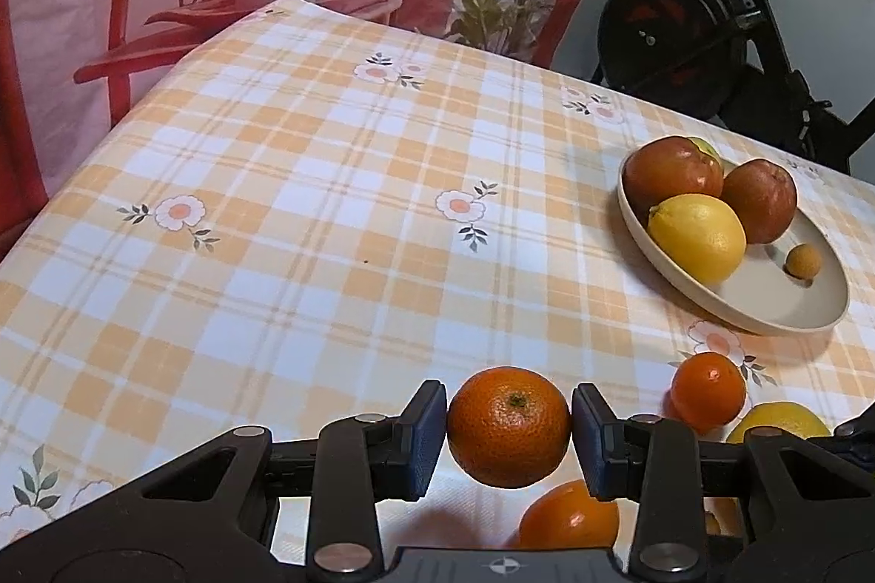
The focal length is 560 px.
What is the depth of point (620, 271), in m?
0.339
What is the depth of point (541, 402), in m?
0.143
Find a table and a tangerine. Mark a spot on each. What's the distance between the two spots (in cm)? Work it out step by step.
Table: pixel (296, 207), depth ≈ 29.8 cm
Tangerine: pixel (508, 427), depth ≈ 13.7 cm
Offset across the image ≈ 14.0 cm
Depth offset = 29.8 - 13.7 = 16.1 cm
Straight-line distance = sqrt(offset across the image^2 + depth offset^2) = sqrt(14.0^2 + 16.1^2) = 21.3 cm
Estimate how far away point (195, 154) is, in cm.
30.5
